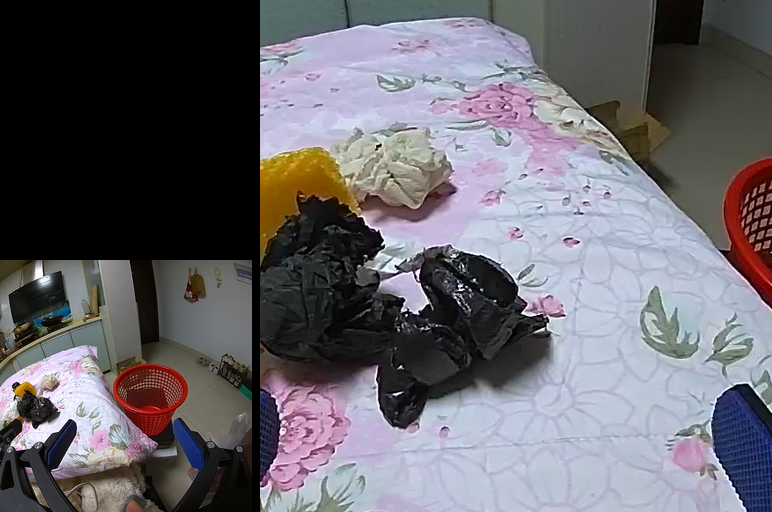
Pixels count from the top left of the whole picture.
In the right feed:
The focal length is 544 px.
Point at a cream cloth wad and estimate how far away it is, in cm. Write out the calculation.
Location: (394, 165)
Edges: (390, 128), (393, 207)
Apparent size = √((393 − 390)² + (207 − 128)²) = 79 px
Physical size ≈ 5.0 cm
Depth = focal length × physical size / apparent size = 544 × 5.0 / 79 = 34.4 cm
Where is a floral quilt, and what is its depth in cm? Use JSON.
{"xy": [493, 451], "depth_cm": 21.1}
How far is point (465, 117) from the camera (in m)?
0.415
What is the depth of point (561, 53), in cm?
120.5
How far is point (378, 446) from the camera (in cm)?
21.3
